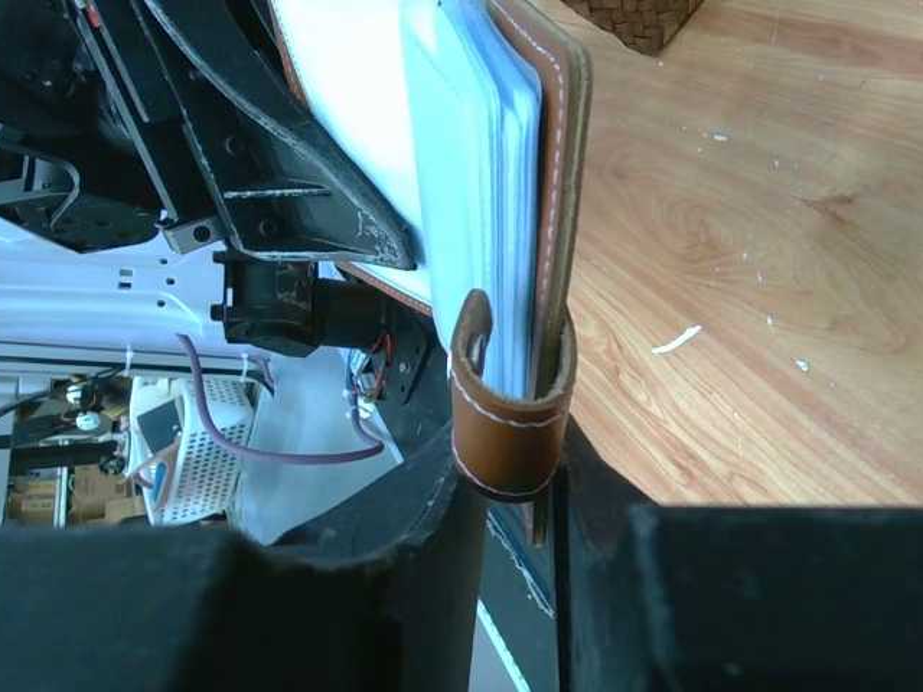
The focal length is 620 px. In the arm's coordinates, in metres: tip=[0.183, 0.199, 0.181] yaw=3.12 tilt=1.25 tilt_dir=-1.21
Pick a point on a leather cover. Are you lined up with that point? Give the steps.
Leather cover: at (508, 440)
Where the gripper would land if lowered vertically: (837, 435)
Gap right in the picture ≈ 0.044 m, after correcting for the viewing angle (in raw pixels, the point is left of the landing spot)
Gap up in the picture ≈ -0.007 m
Picture right, in the arm's axes = (cos(yaw), sin(yaw)) = (cos(3.12), sin(3.12)) = (-1.000, 0.022)
Picture up, in the arm's axes = (-sin(yaw), cos(yaw)) = (-0.022, -1.000)
Move = gap right × picture right + gap up × picture up = 0.044 × (-1.000, 0.022) + (-0.007) × (-0.022, -1.000) = (-0.044, 0.008) m
New position = tip + move = (0.183, 0.199) + (-0.044, 0.008) = (0.139, 0.207) m
Distance to move = √((-0.044)² + 0.008²) = 0.045 m
Lined up (within 0.02 m)? 0.045 ≥ 0.02, so no
